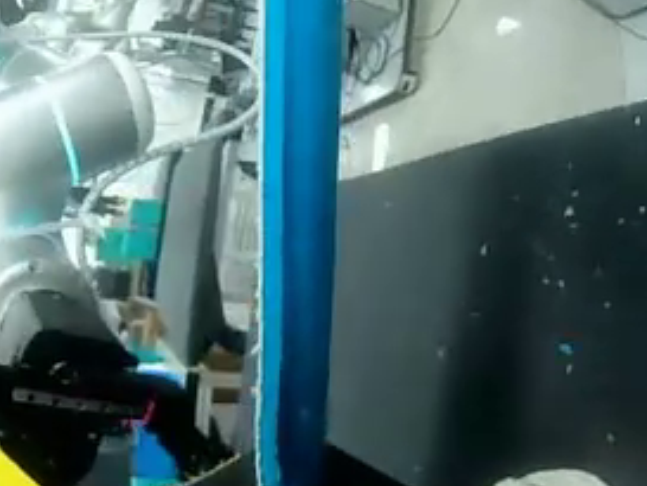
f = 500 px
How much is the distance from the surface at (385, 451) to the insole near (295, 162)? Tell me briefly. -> ~331 mm
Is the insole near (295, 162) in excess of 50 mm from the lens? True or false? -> True
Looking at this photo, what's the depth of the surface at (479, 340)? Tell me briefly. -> Somewhere near 284 mm.
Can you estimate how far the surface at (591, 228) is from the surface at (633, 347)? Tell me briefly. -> 63 mm
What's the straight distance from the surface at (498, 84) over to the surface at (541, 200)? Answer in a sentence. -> It's about 1258 mm.
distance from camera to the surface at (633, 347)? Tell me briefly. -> Maybe 187 mm.
